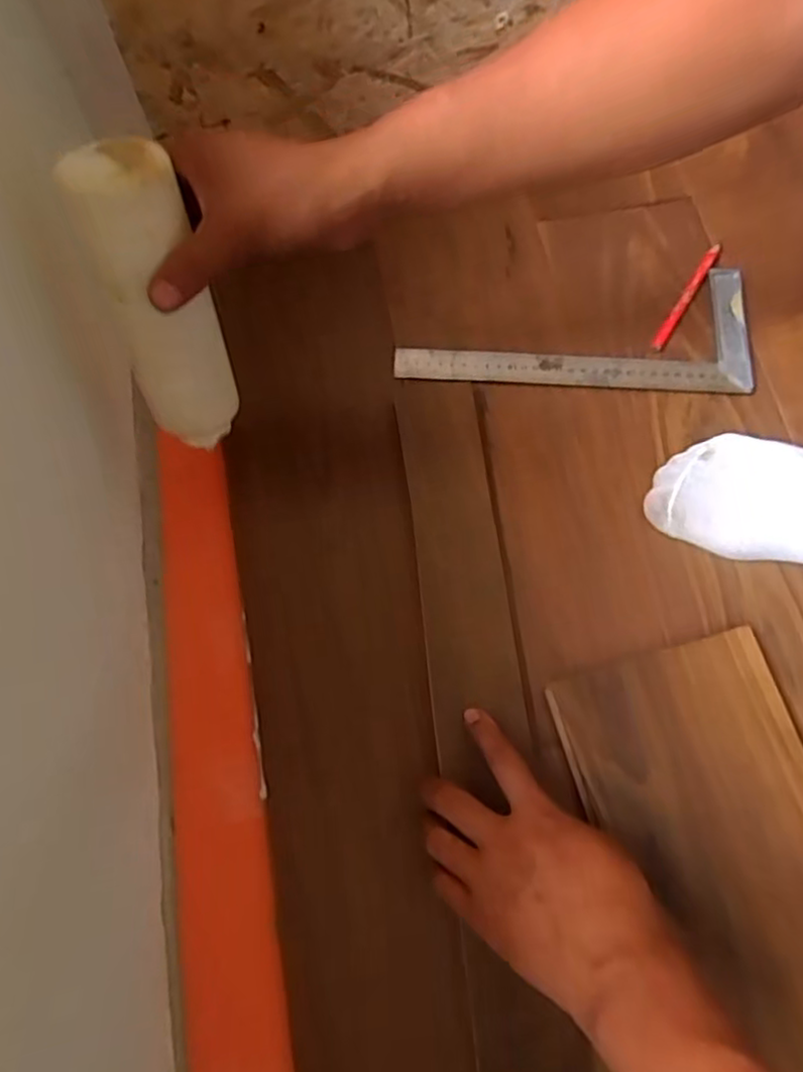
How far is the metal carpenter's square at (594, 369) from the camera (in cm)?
58.2
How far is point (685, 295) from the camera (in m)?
0.586
